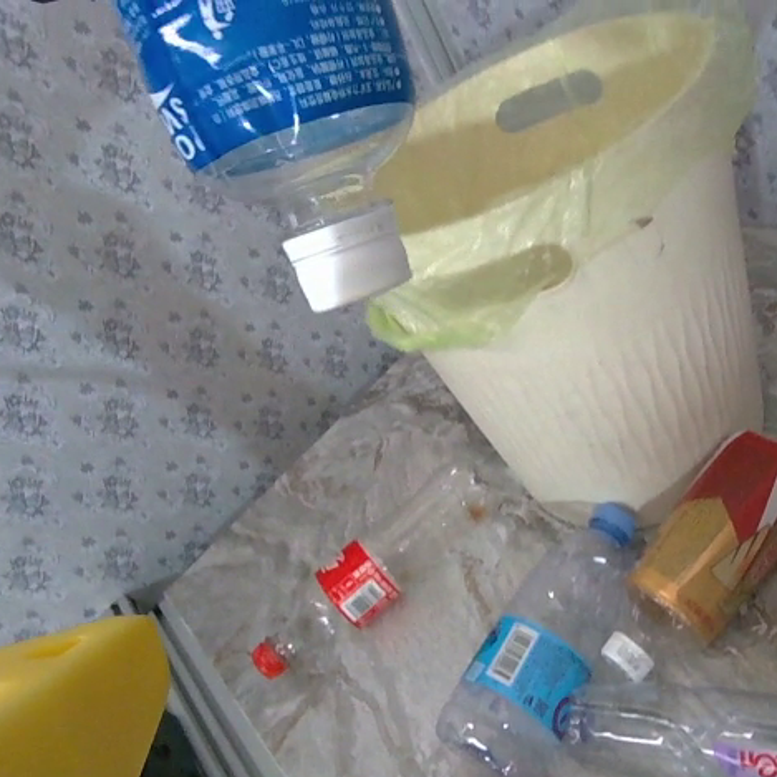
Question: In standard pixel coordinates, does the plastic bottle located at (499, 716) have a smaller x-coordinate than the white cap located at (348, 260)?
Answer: No.

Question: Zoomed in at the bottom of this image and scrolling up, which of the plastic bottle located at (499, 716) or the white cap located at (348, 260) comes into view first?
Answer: The plastic bottle.

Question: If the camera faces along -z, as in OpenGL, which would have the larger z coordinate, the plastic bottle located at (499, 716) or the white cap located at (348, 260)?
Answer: The white cap.

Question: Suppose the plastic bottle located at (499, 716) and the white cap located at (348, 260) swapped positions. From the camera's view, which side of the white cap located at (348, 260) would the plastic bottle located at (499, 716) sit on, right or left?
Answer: Left.

